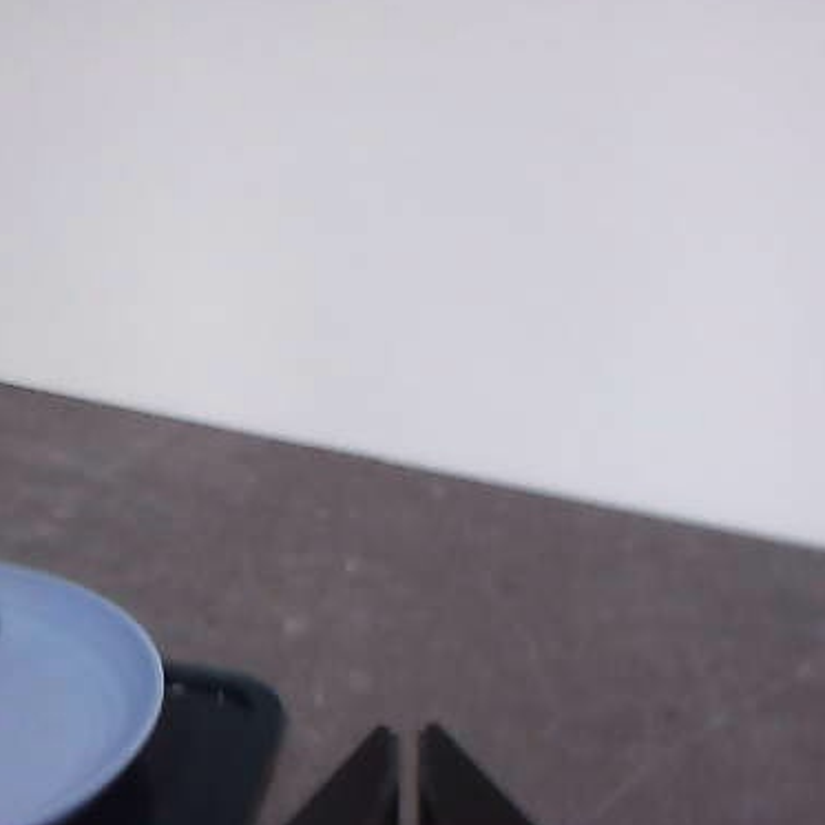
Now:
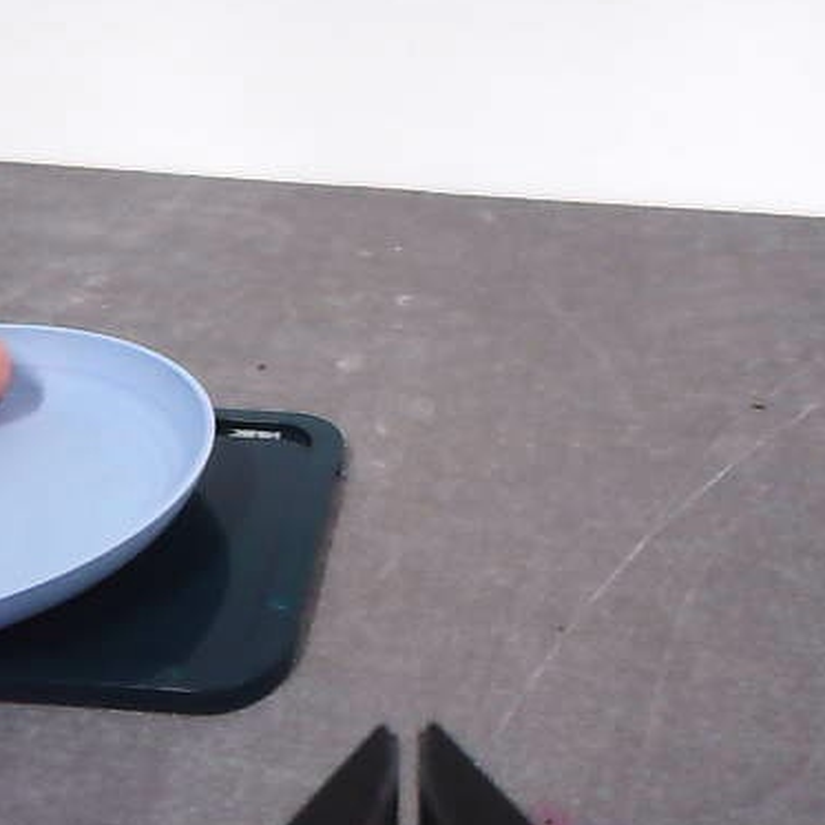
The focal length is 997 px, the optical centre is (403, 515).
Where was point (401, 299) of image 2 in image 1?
[350, 565]
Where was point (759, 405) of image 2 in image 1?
[671, 714]
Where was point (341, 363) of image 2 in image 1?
[288, 626]
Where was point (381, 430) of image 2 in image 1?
[319, 700]
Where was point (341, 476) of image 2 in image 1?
[275, 745]
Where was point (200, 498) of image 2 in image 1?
[139, 763]
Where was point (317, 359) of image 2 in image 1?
[265, 618]
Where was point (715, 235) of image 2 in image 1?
[641, 536]
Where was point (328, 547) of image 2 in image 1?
[254, 822]
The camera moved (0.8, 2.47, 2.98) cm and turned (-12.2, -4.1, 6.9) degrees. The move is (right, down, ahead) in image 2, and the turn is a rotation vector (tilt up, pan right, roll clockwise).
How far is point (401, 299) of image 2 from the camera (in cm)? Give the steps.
In image 1: (350, 565)
Lens distortion: small
Without the rotation = (350, 565) rotated by (12.2, 4.1, -6.9) degrees = (415, 353)
Shift in y = 353 - 299 = 54 px
Pixels from centre = 353 - 515 = -162 px
Depth = (focal length · move down - pixels from centre · move ahead) / shift = (997 · 2.47 - (-162) · 2.98) / 54 = (2462.59 - (-482.76)) / 54 = 2945.35 / 54 = 54.5 cm
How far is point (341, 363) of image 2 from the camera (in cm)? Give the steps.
In image 1: (288, 626)
Lens distortion: small
Without the rotation = (288, 626) rotated by (12.2, 4.1, -6.9) degrees = (361, 422)
Shift in y = 422 - 363 = 59 px
Pixels from centre = 422 - 515 = -93 px
Depth = (focal length · move down - pixels from centre · move ahead) / shift = (997 · 2.47 - (-93) · 2.98) / 59 = (2462.59 - (-277.14)) / 59 = 2739.73 / 59 = 46.4 cm
